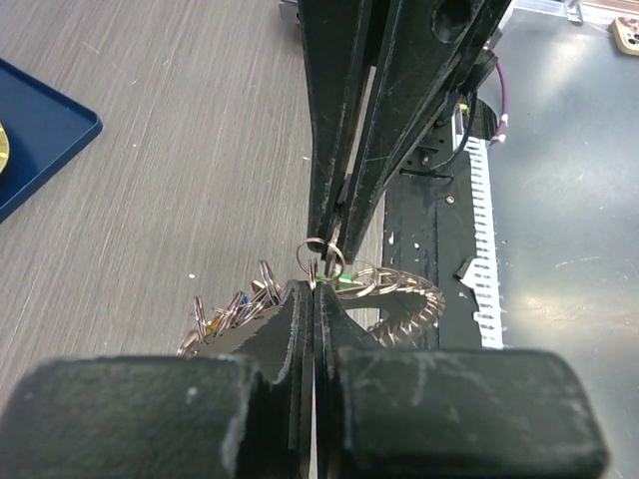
Question: Say how far point (235,239) is from point (577,36).
Options: 1109mm | 623mm | 349mm | 1975mm
Answer: 623mm

Question: Find which of point (577,36) and point (529,413) lies farther from the camera.
Options: point (529,413) | point (577,36)
Answer: point (577,36)

Question: 200mm — is point (45,354) closer than that to the camera?
Options: No | Yes
Answer: No

Question: Depth reading at point (275,94)?
Options: 716mm | 494mm
Answer: 494mm

Question: In this picture, how far from the camera is point (266,36)?
Options: 313mm | 534mm
Answer: 534mm

Question: What is the distance between the camera and point (529,94)?
Options: 545mm | 855mm
Answer: 545mm

Question: Let me know the depth of point (235,239).
Options: 3353mm | 408mm | 1662mm | 824mm
Answer: 408mm

Question: Tell me the distance between point (266,36) and point (529,94).
Options: 376mm | 1438mm | 735mm | 2811mm
Answer: 376mm

